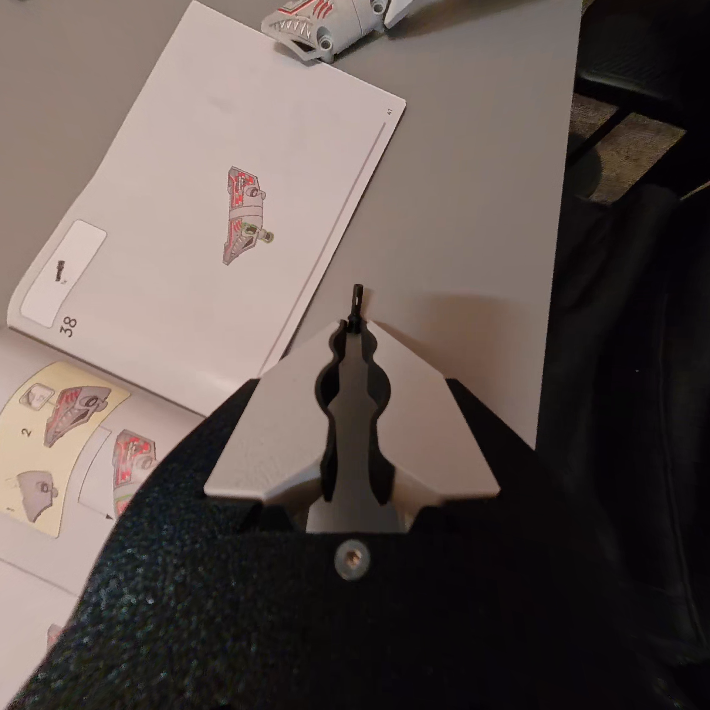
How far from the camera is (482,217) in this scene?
161 millimetres

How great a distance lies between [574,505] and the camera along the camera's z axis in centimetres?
17.1

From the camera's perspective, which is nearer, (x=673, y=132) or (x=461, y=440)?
(x=461, y=440)

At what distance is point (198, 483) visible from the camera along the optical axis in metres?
0.066

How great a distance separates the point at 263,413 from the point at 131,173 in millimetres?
158

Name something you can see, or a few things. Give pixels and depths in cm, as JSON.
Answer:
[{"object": "grey table", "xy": [461, 211], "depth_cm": 16.1}, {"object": "open instruction booklet", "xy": [230, 154], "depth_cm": 15.6}, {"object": "small black pin", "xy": [356, 303], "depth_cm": 15.0}]

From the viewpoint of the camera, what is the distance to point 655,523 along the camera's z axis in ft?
0.480

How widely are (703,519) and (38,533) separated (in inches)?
11.96

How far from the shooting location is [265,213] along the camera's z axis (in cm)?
15.5

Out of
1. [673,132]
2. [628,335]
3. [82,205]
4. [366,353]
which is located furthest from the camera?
[673,132]

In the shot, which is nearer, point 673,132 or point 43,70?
point 43,70

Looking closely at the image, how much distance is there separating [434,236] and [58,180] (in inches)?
7.69

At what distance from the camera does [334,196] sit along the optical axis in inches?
6.19

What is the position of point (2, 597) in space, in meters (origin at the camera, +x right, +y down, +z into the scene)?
(-0.164, 0.113, 0.139)

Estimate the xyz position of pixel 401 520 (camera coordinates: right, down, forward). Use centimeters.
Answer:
(2.3, 8.3, 14.9)

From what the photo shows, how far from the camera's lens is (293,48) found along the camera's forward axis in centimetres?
15.1

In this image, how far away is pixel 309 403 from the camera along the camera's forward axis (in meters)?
0.087

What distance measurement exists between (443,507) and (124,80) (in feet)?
0.798
